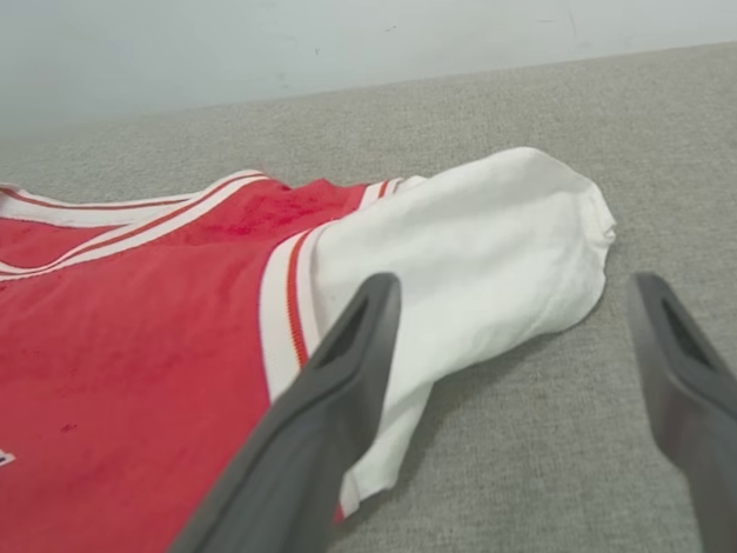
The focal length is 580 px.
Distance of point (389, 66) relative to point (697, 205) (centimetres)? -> ~37.0 centimetres
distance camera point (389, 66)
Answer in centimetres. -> ~52.9 centimetres
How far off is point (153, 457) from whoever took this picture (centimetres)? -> ~18.3 centimetres
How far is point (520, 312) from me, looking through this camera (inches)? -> ~7.1 inches
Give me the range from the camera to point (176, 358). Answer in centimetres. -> ~20.2 centimetres
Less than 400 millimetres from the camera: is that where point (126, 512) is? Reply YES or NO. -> YES
